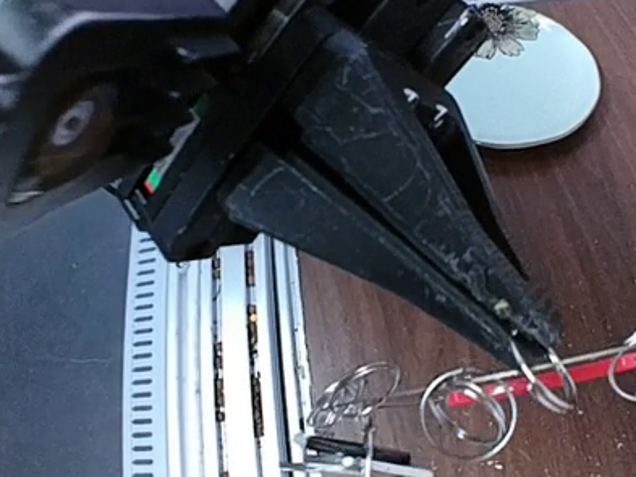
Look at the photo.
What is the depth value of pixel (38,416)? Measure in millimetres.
421 millimetres

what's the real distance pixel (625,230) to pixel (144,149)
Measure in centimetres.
43.1 centimetres

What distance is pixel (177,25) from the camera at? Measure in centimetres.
6.8 centimetres

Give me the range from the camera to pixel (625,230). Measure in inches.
16.2 inches

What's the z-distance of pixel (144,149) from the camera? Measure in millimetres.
89 millimetres

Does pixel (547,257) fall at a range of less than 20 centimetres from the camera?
Nope

